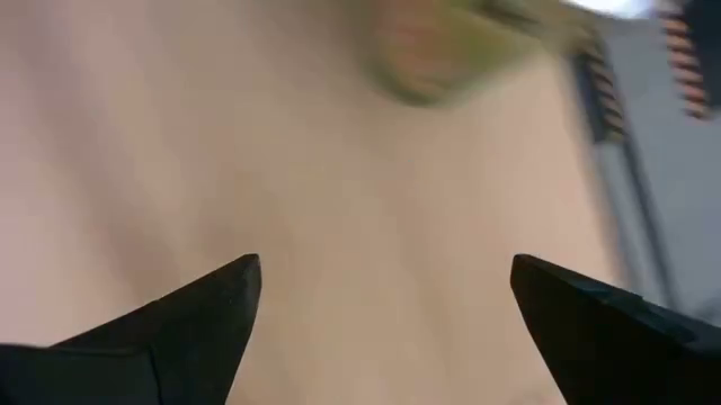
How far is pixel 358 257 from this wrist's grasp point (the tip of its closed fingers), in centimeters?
7.8

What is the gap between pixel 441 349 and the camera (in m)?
0.199

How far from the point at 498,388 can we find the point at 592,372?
0.506ft

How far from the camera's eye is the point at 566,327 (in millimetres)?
83

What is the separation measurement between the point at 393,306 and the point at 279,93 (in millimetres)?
122

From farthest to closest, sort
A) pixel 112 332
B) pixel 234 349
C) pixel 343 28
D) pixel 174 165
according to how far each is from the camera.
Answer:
1. pixel 174 165
2. pixel 343 28
3. pixel 234 349
4. pixel 112 332

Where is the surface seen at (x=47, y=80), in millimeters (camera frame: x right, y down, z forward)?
(-159, -64, 185)

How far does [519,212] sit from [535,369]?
0.095 metres

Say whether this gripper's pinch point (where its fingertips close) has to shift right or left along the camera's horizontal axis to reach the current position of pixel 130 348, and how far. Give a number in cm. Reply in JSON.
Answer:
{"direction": "left", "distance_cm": 4.6}

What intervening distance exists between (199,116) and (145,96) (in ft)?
0.096

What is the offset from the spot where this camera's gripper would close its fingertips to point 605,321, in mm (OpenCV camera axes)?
(39, 5, -37)

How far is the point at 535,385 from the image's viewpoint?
0.709 feet

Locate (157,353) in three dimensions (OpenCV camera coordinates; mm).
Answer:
(-33, 25, 59)

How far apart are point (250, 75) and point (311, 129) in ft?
0.122

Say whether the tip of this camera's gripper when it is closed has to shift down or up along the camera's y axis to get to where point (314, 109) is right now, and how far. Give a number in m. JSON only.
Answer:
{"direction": "up", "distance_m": 0.065}

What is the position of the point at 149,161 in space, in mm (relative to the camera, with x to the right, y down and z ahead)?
(-114, -23, 198)

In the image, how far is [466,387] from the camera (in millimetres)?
204

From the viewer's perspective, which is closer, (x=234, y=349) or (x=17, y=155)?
(x=234, y=349)

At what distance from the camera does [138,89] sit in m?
0.195

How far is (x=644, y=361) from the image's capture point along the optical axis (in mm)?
64

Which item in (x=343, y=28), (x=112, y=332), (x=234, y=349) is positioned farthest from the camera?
(x=343, y=28)

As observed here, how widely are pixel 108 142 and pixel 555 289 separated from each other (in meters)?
0.216

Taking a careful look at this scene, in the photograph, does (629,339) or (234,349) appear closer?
(629,339)

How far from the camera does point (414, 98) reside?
19.1 centimetres

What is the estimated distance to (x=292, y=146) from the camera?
0.577 ft

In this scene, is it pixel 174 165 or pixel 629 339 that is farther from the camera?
pixel 174 165

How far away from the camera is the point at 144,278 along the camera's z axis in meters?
0.199
